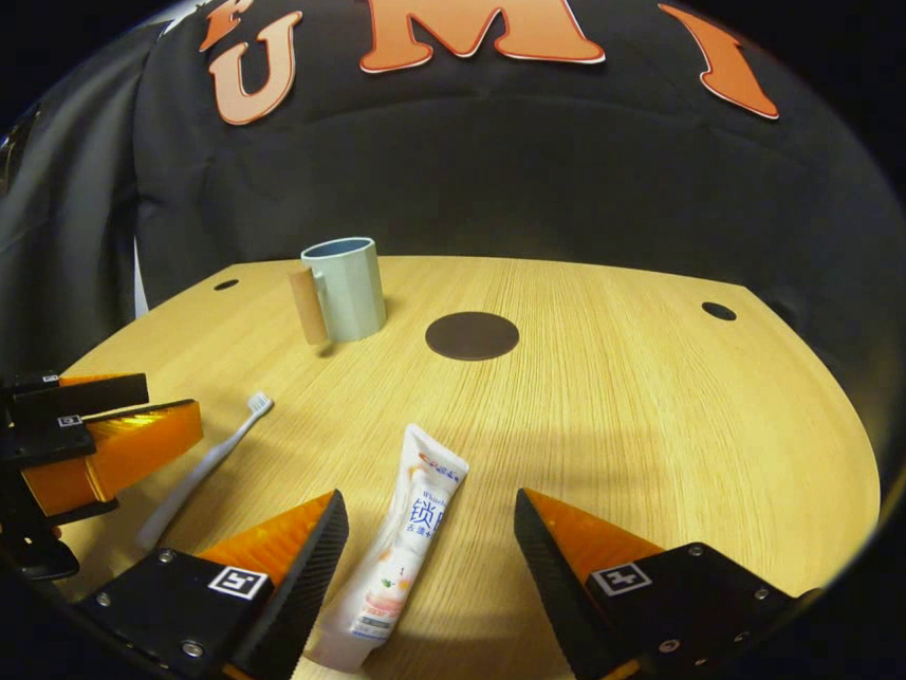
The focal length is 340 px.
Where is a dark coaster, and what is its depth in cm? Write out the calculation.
Position in the image: (470, 335)
Edges: (425, 336), (518, 336)
Size in the image = 518 - 425 = 93 px
Physical size ≈ 8.6 cm
Distance from the camera = focal length × physical size / size in the image = 340 × 8.6 / 93 = 31.4 cm
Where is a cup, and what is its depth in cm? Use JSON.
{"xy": [334, 285], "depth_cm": 28.8}
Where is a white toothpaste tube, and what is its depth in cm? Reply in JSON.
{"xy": [414, 522], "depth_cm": 14.0}
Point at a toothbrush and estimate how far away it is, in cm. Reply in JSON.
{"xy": [259, 404], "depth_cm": 24.6}
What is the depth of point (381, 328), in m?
0.336
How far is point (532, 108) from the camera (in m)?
0.310
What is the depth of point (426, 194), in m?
0.457
